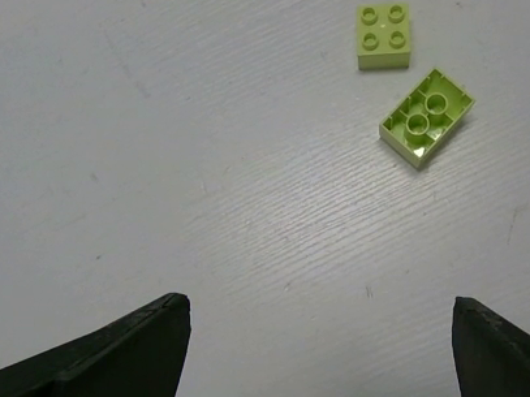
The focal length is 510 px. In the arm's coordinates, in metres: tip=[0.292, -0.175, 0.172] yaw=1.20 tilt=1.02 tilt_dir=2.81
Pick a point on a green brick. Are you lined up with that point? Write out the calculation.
Green brick: pixel (417, 129)
Spot straight below the gripper: (345, 313)
Error right in the picture ≈ 0.044 m
Error up in the picture ≈ 0.108 m
Picture right, in the arm's axes = (cos(yaw), sin(yaw)) = (cos(1.20), sin(1.20)) = (0.362, 0.932)
Picture up, in the arm's axes = (-sin(yaw), cos(yaw)) = (-0.932, 0.362)
Move = error right * picture right + error up * picture up = 0.044 * (0.362, 0.932) + 0.108 * (-0.932, 0.362) = (-0.085, 0.080) m
Target = tip + move = (0.292, -0.175) + (-0.085, 0.080) = (0.207, -0.095) m
Length of the move = sqrt((-0.085)^2 + 0.080^2) = 0.117 m
Lined up (within 0.02 m)? 0.117 >= 0.02, so no
